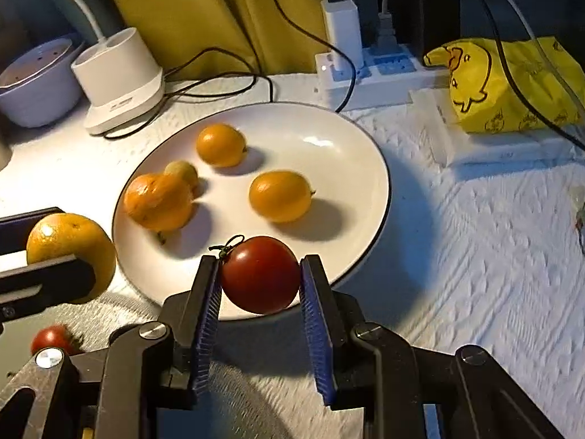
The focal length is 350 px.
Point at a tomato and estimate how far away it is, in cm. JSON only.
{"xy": [262, 274], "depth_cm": 10.9}
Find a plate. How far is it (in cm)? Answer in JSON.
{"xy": [312, 141], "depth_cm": 25.4}
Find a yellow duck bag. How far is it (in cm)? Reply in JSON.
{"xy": [485, 105], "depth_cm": 19.5}
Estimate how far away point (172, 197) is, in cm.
21.0
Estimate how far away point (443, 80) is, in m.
0.267
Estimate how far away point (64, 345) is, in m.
0.157
